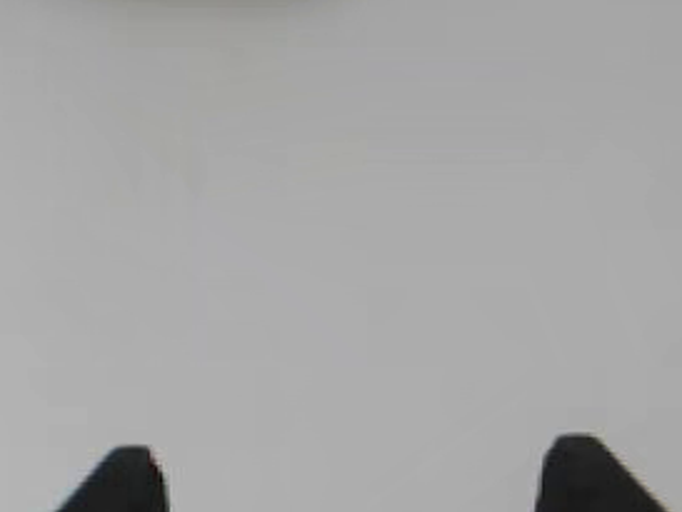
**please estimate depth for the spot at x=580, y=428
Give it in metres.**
Roughly 0.381 metres.

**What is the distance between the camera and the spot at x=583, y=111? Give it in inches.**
Roughly 18.4 inches.

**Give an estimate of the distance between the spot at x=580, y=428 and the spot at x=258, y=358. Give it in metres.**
Roughly 0.106 metres.

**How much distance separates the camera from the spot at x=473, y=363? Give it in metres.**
Roughly 0.397 metres.

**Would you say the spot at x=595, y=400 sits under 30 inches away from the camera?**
Yes.

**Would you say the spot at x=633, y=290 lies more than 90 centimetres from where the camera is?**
No.

